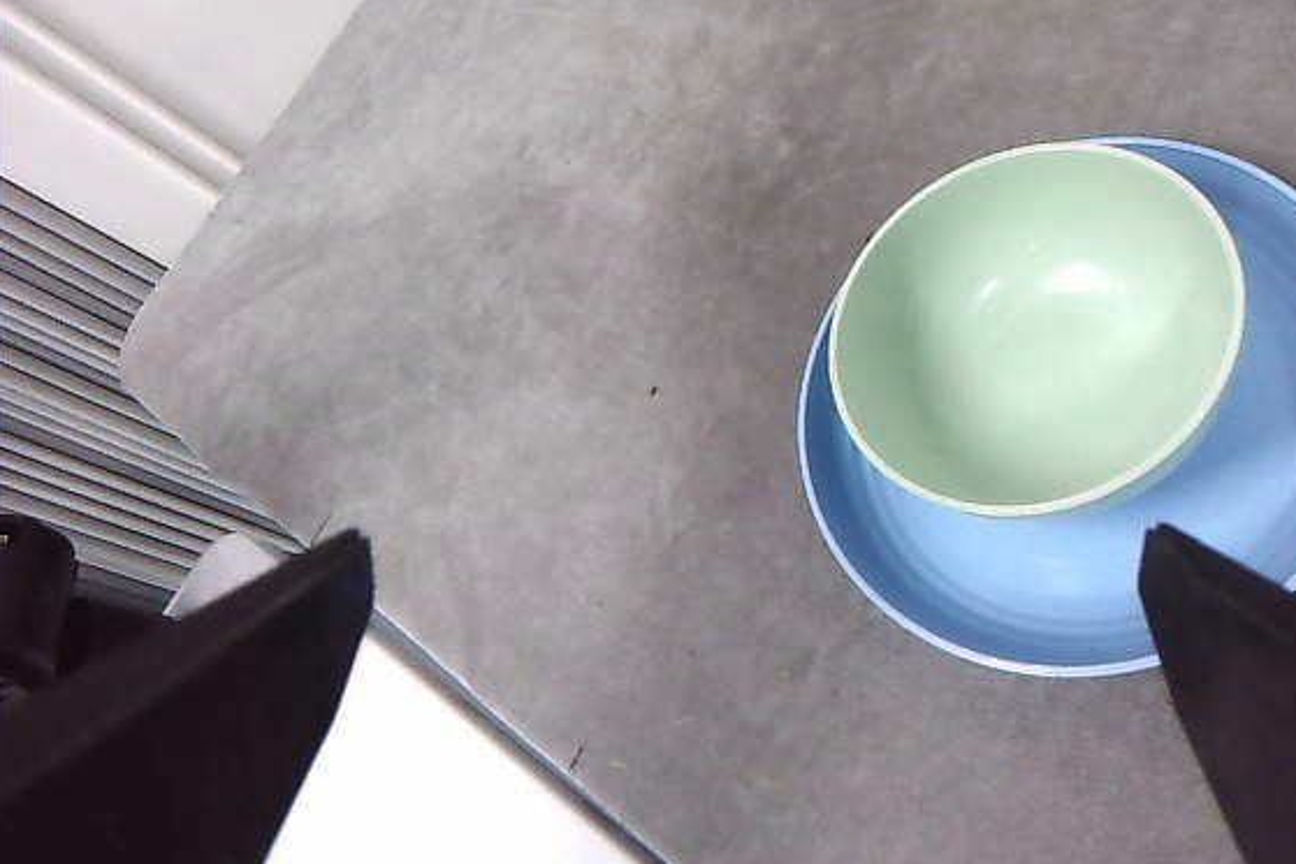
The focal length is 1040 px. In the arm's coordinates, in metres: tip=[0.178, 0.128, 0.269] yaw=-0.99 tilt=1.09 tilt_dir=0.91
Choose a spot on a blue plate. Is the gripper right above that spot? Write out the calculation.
Blue plate: pixel (1294, 522)
Where the gripper would land: (1215, 859)
Offset right in the picture: about 0.046 m
Offset up in the picture: about 0.087 m
Picture right, in the arm's axes = (cos(yaw), sin(yaw)) = (cos(-0.99), sin(-0.99)) = (0.549, -0.836)
Picture up, in the arm's axes = (-sin(yaw), cos(yaw)) = (0.836, 0.549)
Move = offset right * picture right + offset up * picture up = 0.046 * (0.549, -0.836) + 0.087 * (0.836, 0.549) = (0.098, 0.009) m
Target = tip + move = (0.178, 0.128) + (0.098, 0.009) = (0.276, 0.137) m
Distance to move = sqrt(0.098^2 + 0.009^2) = 0.098 m
Lined up (within 0.02 m)? 0.098 >= 0.02, so no
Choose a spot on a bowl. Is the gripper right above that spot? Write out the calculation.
Bowl: pixel (1037, 327)
Where the gripper would land: (1215, 859)
Offset right in the picture: about -0.018 m
Offset up in the picture: about 0.180 m
Picture right, in the arm's axes = (cos(yaw), sin(yaw)) = (cos(-0.99), sin(-0.99)) = (0.549, -0.836)
Picture up, in the arm's axes = (-sin(yaw), cos(yaw)) = (0.836, 0.549)
Move = offset right * picture right + offset up * picture up = -0.018 * (0.549, -0.836) + 0.180 * (0.836, 0.549) = (0.141, 0.114) m
Target = tip + move = (0.178, 0.128) + (0.141, 0.114) = (0.319, 0.242) m
Distance to move = sqrt(0.141^2 + 0.114^2) = 0.181 m
Lined up (within 0.02 m)? 0.181 >= 0.02, so no
